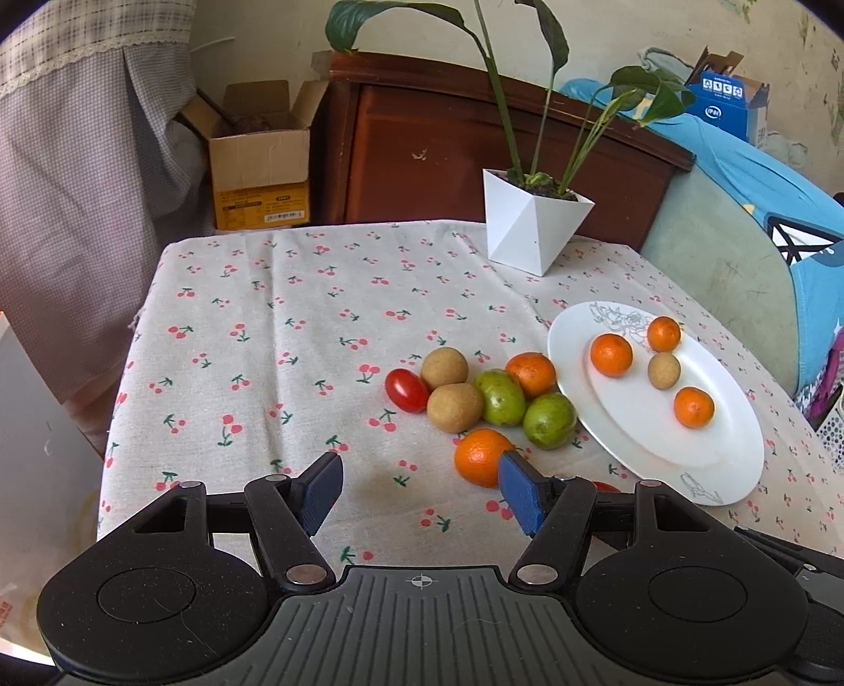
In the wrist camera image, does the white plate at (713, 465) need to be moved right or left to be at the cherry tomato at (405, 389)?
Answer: left
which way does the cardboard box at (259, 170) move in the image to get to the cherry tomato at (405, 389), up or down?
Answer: down
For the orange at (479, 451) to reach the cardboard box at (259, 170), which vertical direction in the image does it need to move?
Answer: up
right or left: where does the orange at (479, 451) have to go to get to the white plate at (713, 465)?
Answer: right
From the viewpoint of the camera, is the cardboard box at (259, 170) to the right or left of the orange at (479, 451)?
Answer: left
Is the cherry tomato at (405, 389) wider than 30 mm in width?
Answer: No
